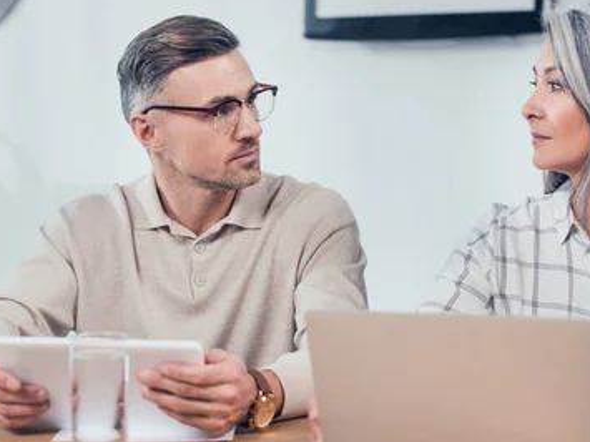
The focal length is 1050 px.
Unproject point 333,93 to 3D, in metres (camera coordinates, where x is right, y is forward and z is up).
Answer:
(0.10, 2.67, 0.32)

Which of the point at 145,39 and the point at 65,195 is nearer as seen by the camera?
the point at 145,39

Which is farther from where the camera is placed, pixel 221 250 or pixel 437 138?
pixel 437 138

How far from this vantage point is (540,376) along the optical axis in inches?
41.1

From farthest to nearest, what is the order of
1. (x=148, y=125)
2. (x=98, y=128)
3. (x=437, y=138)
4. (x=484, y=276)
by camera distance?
(x=98, y=128)
(x=437, y=138)
(x=148, y=125)
(x=484, y=276)

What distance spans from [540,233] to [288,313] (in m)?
0.48

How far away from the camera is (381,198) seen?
2636mm

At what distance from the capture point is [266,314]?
6.39 feet

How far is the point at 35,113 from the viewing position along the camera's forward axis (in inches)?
124

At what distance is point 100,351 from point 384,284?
1524mm

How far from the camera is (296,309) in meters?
1.91

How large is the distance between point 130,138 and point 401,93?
840 millimetres

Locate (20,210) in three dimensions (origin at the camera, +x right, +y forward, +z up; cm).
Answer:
(-83, 321, 3)

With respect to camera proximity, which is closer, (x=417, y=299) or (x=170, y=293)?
(x=170, y=293)

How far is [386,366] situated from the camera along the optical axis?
109 cm

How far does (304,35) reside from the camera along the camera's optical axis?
8.79 feet

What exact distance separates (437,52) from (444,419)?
1.57 meters

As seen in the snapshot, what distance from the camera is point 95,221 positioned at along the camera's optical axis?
198cm

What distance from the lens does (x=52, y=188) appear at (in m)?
3.15

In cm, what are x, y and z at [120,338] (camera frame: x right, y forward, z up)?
(-21, 123, -14)

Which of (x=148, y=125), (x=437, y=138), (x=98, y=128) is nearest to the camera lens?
(x=148, y=125)

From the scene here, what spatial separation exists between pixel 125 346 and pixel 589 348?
0.54 meters

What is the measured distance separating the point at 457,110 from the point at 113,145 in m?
1.04
